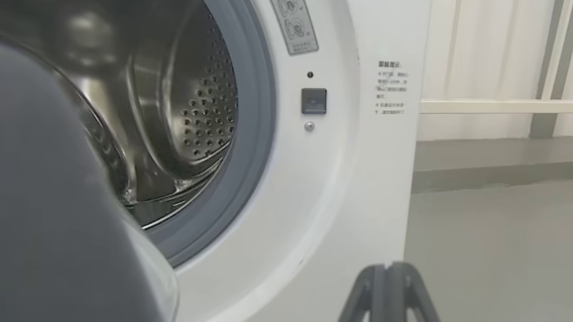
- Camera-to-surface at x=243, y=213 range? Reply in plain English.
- The camera is 0.45 m from the surface at x=243, y=213.
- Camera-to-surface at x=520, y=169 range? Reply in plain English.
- The camera is 1.37 m from the surface at x=520, y=169.
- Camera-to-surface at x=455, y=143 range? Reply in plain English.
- The camera is 1.53 m from the surface at x=455, y=143.
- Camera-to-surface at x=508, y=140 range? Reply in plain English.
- The camera is 1.56 m from the surface at x=508, y=140.
